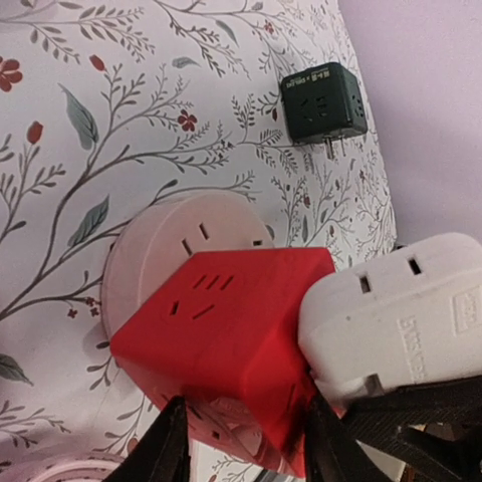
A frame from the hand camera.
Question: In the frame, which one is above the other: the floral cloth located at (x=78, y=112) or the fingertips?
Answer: The floral cloth located at (x=78, y=112) appears above the fingertips in the frame.

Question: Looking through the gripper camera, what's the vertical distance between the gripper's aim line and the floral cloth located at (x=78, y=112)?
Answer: Move 8.0 cm up.

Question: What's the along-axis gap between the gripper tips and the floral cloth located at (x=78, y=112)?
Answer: It's 8.1 cm.

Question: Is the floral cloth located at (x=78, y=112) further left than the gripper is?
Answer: yes

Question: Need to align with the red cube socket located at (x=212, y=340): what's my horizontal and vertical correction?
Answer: 1.0 cm left and 2.2 cm up in the gripper's frame.

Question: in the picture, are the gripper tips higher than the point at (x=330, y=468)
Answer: Yes.

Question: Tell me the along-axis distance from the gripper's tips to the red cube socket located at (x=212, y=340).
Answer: The red cube socket located at (x=212, y=340) is 0.9 cm ahead.

